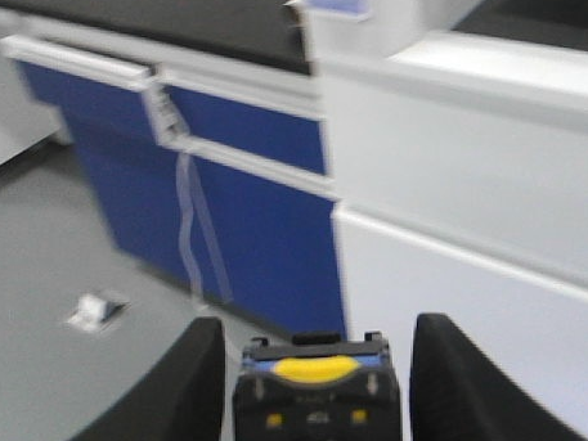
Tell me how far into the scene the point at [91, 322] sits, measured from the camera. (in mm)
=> 1612 millimeters
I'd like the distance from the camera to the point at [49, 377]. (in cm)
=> 149.8 centimeters
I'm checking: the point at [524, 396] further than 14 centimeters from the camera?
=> no
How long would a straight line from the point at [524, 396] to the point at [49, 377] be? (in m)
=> 1.562 meters
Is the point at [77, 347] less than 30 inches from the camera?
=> no
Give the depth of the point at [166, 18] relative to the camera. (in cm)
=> 103.9 centimeters
